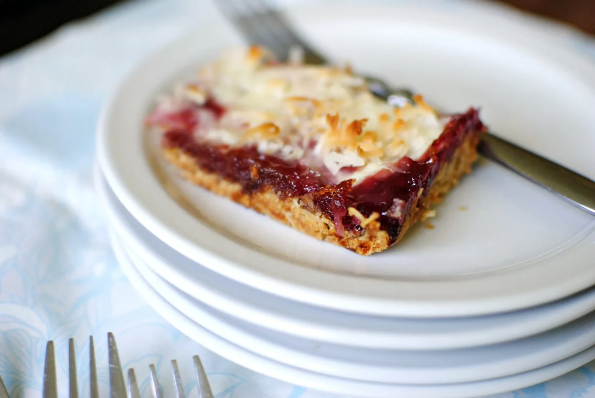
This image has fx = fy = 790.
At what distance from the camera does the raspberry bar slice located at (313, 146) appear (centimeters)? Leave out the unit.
19.5

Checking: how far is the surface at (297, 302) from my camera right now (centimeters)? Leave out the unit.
16.1

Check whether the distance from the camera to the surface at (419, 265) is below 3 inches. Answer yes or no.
no

